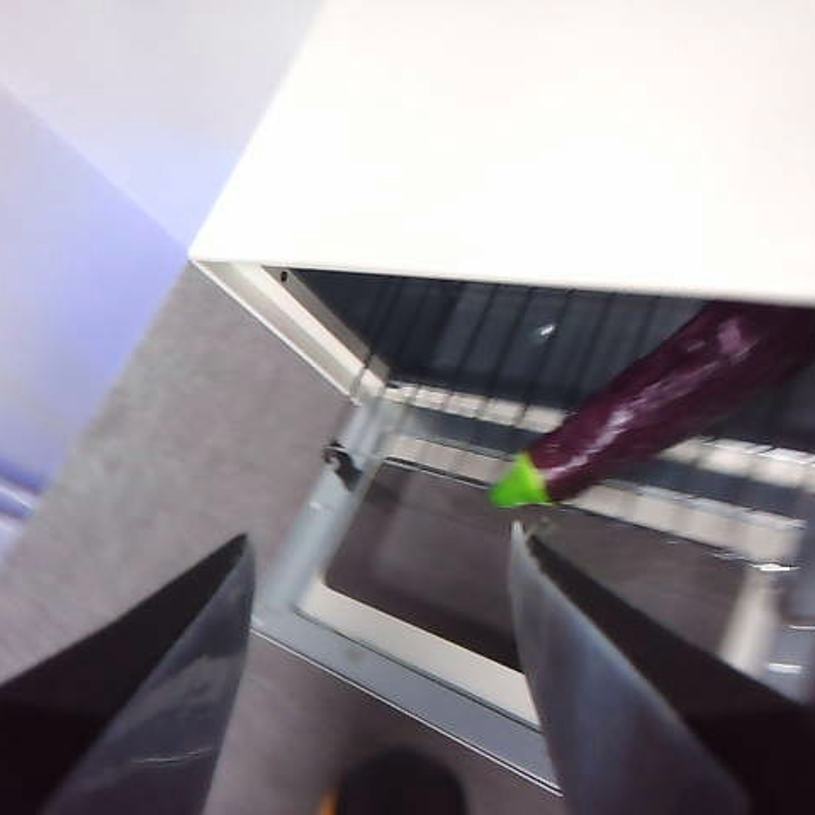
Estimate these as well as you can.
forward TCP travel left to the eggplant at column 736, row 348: 6.7in
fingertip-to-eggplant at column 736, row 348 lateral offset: 5.3in right
